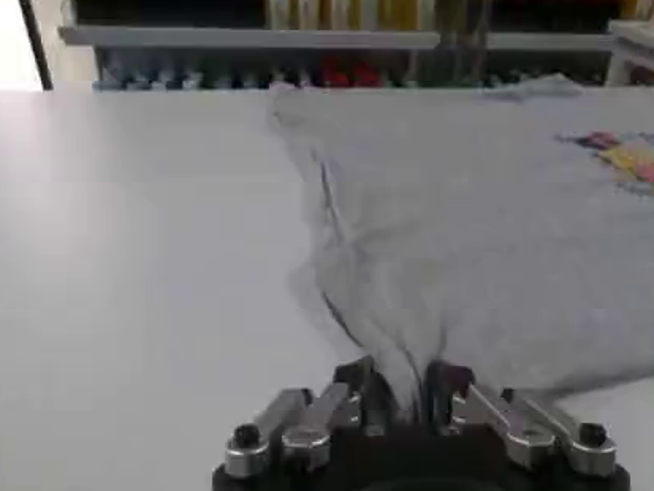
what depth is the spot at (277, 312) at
25.4 cm

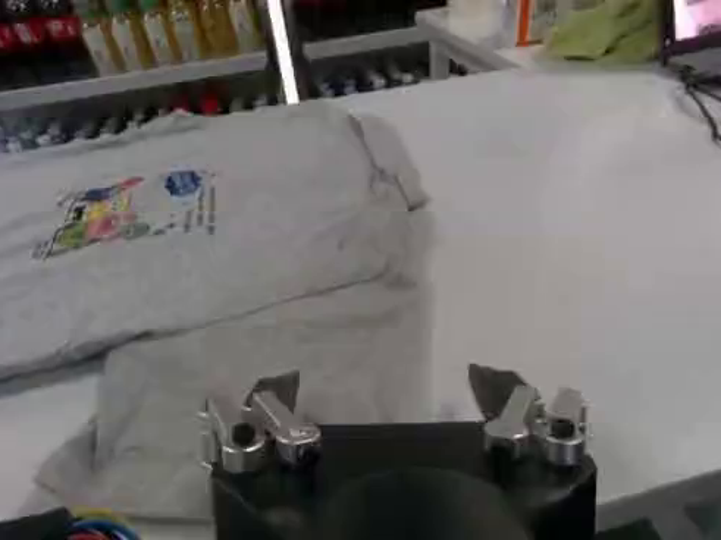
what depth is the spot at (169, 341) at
30.0 cm

